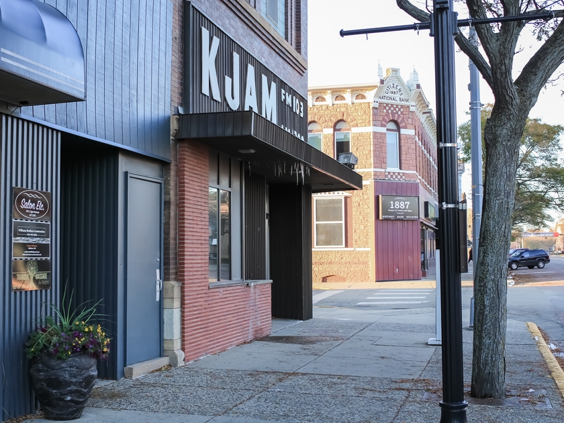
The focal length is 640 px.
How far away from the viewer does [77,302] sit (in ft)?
26.7

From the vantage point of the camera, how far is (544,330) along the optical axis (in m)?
14.7

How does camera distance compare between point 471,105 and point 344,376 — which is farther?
point 471,105

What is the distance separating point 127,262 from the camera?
27.0 ft

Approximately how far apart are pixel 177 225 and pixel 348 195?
2449 cm

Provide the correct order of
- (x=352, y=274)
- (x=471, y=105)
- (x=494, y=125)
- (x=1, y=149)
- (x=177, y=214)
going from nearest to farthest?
1. (x=1, y=149)
2. (x=494, y=125)
3. (x=177, y=214)
4. (x=471, y=105)
5. (x=352, y=274)

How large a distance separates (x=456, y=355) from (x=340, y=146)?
28.6 meters

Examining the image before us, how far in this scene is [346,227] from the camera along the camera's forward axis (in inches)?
1319

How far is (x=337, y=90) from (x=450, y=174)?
1122 inches

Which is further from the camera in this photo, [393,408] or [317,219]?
[317,219]

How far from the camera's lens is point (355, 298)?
23.3 m

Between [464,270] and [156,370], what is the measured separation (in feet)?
15.4

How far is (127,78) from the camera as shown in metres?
8.28

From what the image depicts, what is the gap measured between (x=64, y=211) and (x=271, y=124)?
3.19 metres

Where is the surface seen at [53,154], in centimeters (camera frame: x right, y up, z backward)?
(-248, 62, -689)

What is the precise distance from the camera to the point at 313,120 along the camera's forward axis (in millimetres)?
34123

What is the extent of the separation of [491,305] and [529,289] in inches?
844

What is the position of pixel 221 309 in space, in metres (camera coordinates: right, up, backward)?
(-0.99, -1.61, -10.44)

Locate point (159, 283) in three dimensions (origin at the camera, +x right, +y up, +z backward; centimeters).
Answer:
(-173, -101, -896)

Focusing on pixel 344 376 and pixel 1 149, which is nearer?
pixel 1 149

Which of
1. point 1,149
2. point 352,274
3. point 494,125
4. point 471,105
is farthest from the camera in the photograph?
point 352,274

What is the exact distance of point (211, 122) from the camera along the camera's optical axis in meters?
9.06

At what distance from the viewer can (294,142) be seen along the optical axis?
1038 cm
